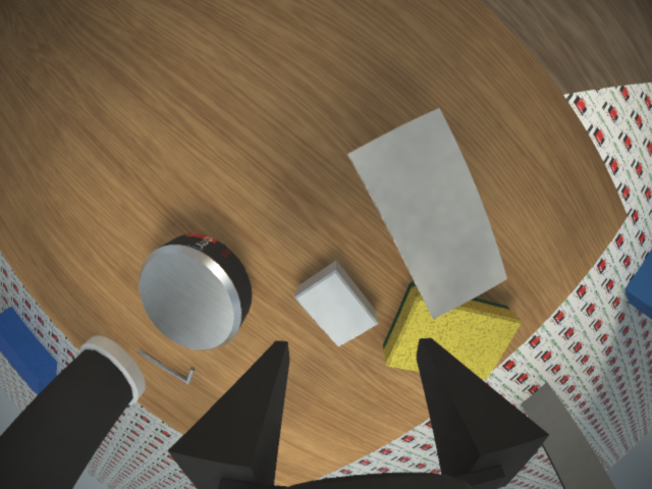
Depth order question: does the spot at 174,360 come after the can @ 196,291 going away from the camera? yes
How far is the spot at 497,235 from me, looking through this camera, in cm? about 19.3 centimeters
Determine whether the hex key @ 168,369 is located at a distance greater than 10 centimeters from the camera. yes
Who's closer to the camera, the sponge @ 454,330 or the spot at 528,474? the sponge @ 454,330
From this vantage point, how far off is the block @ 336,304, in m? about 0.194 meters
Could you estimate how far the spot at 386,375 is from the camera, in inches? about 9.3 inches
